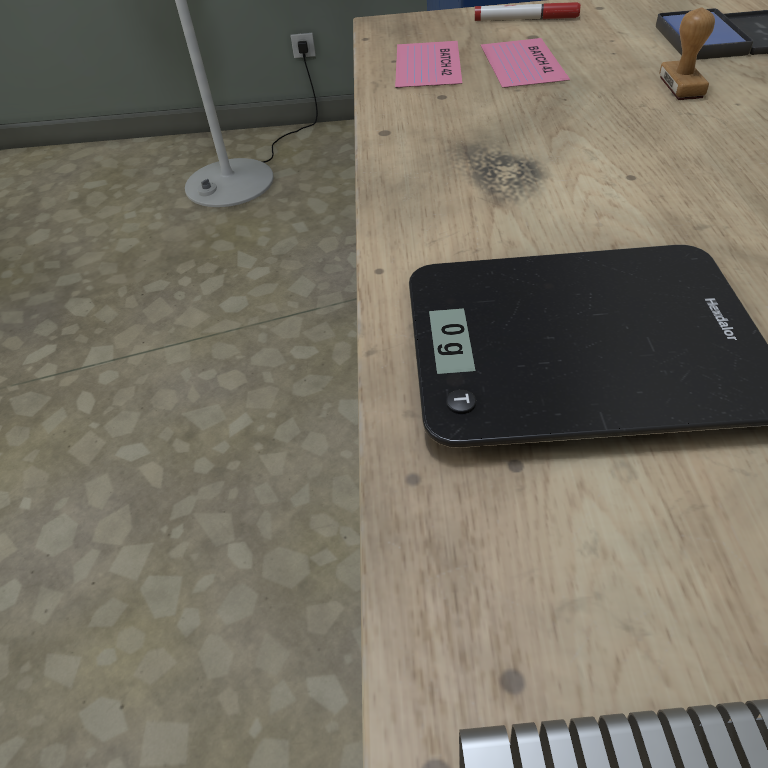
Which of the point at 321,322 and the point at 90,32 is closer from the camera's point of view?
the point at 321,322

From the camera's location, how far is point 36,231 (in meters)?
2.271

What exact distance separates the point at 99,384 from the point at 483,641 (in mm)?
1638

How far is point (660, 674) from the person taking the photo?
0.295 m

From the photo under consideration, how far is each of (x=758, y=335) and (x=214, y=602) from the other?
1.148 meters

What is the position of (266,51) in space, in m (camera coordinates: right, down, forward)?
(-0.451, -1.278, 2.495)

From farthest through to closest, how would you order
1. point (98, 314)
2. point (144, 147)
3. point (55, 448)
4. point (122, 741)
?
point (144, 147)
point (98, 314)
point (55, 448)
point (122, 741)

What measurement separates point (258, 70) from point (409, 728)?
8.839 ft

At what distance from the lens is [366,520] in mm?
360

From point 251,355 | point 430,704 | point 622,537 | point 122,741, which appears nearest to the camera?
point 430,704

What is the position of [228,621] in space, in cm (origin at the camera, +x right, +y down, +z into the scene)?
(-30.2, 46.1, 126.1)

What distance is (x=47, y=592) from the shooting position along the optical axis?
1330 millimetres

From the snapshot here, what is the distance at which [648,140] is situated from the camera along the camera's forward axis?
0.622m

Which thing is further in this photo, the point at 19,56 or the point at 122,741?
the point at 19,56

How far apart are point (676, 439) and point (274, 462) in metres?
1.220

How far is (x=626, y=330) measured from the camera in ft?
1.385

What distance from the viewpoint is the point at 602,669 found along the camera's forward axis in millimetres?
298

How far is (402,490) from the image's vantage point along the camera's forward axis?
372mm

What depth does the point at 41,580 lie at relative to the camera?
134.9cm

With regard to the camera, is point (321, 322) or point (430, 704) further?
point (321, 322)

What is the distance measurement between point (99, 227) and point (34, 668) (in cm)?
153.3

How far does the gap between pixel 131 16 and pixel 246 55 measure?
1.390 ft

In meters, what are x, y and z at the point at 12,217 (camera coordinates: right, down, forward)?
(-1.343, -0.602, 2.347)
